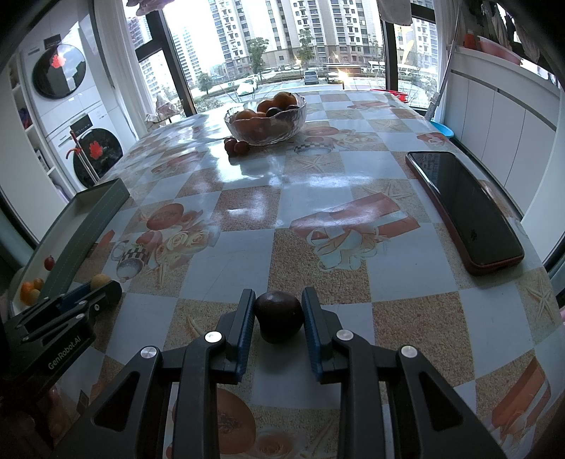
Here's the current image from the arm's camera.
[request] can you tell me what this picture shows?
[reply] a gripper is around a dark round object on a checked table, with a phone, a bowl of fruit and a tray nearby and apartment buildings outside the window.
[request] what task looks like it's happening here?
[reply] picking up or placing a round item
[request] Is the surface at [131, 144] located more distant from the camera compared to the checked bench near [247, 198]? (Y/N)
[reply] Y
[request] What's the camera's distance to the dark round fruit near [279, 316] in centimetres? Just the number.
[reply] 10.3
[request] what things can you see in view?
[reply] gripper, dark round object, phone, fruit bowl, tray, checked table, stacked laundry machines, windows
[request] How far are the surface at [131, 144] and the dark round fruit near [279, 316] from each other in centimetres? Just the number.
[reply] 219.9
[request] How much farther than the surface at [204, 237] is the surface at [250, 179] from the camera in centimetres? Just the number.
[reply] 4.8
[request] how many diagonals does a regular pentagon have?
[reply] a regular pentagon has five diagonals.
